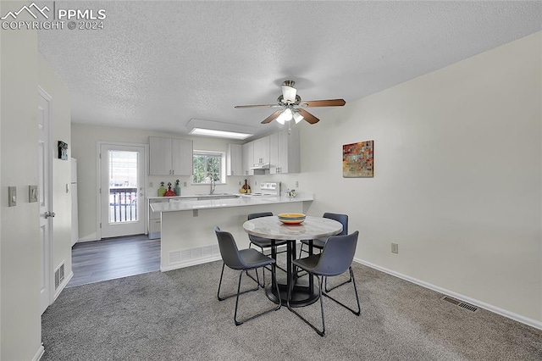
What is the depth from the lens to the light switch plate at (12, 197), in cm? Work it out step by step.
Opposite edges: (12, 186), (12, 206)
Physical size across the view ~ 11.1 cm
Size in the image = 206 - 186 = 20 px
Focal length ~ 230 px
Distance from the camera = focal length * physical size / size in the image = 230 * 11.1 / 20 = 127.7 cm
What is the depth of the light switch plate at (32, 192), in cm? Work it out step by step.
Opposite edges: (33, 185), (33, 202)
Physical size across the view ~ 11.4 cm
Size in the image = 202 - 185 = 17 px
Distance from the camera = focal length * physical size / size in the image = 230 * 11.4 / 17 = 154.2 cm
